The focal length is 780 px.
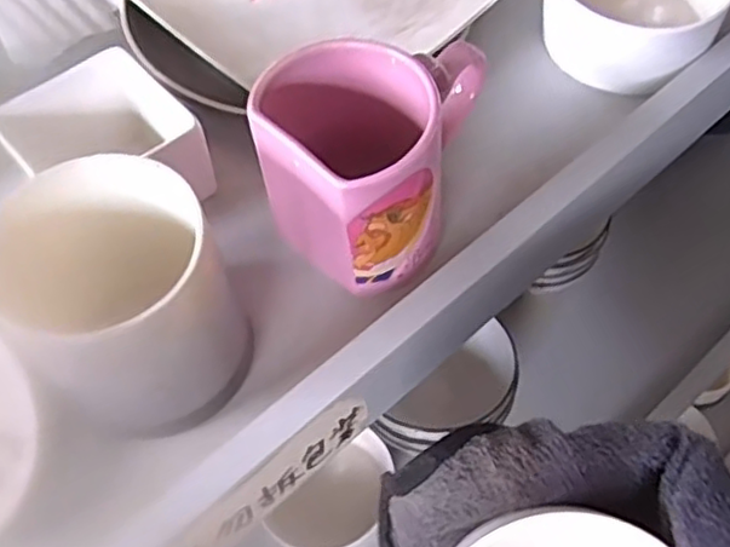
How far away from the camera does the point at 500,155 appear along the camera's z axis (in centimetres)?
42.7

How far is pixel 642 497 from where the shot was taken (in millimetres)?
263

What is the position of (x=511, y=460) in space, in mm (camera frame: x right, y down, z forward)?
(50, 64, 261)

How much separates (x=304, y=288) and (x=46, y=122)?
0.476 ft

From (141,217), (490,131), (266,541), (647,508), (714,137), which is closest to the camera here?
(647,508)

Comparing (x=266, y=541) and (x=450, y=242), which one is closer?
(x=450, y=242)

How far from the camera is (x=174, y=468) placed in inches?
13.19

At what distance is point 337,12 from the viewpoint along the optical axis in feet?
1.466

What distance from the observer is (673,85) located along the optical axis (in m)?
0.417

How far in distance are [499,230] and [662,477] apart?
14.0 cm

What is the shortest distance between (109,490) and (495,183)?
238 mm

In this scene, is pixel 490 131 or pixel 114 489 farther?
pixel 490 131

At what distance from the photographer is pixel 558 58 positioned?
45.1 centimetres

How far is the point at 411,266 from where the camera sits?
0.364 m

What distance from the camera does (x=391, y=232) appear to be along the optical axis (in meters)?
0.331

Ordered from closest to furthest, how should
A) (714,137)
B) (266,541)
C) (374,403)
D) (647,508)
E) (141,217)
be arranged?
1. (647,508)
2. (141,217)
3. (374,403)
4. (266,541)
5. (714,137)

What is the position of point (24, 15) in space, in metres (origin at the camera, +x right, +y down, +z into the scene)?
(-0.184, -0.141, 0.450)

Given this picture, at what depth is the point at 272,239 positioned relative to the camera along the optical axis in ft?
1.261

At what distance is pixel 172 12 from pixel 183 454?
0.251 meters

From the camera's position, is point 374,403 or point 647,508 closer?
point 647,508

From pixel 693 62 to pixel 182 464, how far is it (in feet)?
1.099

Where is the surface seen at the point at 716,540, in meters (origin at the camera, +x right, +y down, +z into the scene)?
(0.110, 0.083, 0.234)

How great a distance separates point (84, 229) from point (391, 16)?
0.225 metres
